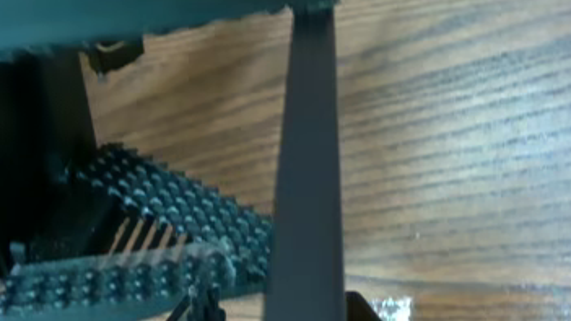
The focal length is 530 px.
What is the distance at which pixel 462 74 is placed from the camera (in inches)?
9.93

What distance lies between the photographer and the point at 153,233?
15.1 centimetres

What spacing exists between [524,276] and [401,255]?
0.175 feet

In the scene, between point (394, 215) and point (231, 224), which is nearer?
point (231, 224)

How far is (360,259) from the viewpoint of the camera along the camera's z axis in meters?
0.256

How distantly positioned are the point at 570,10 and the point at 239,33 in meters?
0.169

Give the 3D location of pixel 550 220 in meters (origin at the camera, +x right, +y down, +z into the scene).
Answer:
(0.116, 0.026, 0.231)

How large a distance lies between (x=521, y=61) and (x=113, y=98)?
228mm

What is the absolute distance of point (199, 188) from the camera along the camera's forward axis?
16.1cm

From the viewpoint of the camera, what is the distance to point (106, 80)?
1.060 feet

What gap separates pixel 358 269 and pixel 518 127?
9.9 cm

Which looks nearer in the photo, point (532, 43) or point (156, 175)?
point (156, 175)

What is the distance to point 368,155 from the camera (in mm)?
262

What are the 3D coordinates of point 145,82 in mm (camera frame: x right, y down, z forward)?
(-84, -47, 313)

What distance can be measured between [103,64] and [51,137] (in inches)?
1.96

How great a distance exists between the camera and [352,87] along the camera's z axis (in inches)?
10.63

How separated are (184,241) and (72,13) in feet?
0.260

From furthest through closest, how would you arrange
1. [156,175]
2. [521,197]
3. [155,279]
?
[521,197] > [156,175] > [155,279]

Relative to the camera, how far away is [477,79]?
24.9 centimetres

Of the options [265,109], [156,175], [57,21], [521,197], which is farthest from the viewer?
[265,109]

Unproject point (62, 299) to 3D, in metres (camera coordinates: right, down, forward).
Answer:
(-0.055, 0.034, 0.133)

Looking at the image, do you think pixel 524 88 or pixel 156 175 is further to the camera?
pixel 524 88

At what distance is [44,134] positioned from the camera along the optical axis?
0.146 m
